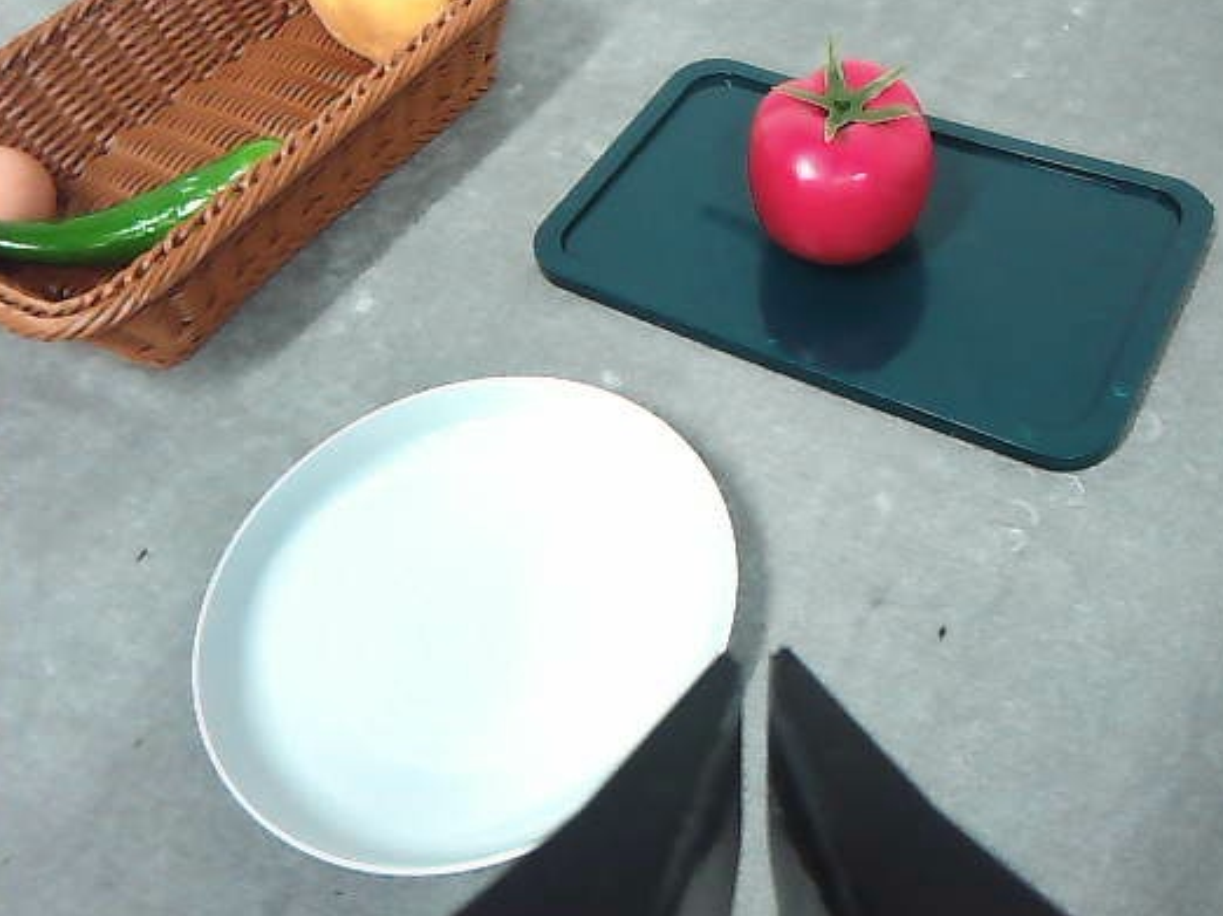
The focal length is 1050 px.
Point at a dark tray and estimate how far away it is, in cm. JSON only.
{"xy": [1057, 319], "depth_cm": 43.1}
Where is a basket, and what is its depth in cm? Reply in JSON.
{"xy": [214, 108], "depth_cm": 54.8}
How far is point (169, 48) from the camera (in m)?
0.549
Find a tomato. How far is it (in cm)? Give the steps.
Pixel: (839, 169)
Endpoints: (841, 59), (841, 263)
Span in pixels = 263 - 59 = 204 px
Physical span: about 8.3 cm
Depth = focal length * physical span / span in pixels = 1050 * 8.3 / 204 = 42.7 cm
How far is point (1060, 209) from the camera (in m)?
0.468
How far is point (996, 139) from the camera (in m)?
0.493
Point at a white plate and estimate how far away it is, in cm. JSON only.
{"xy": [462, 612], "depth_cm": 37.3}
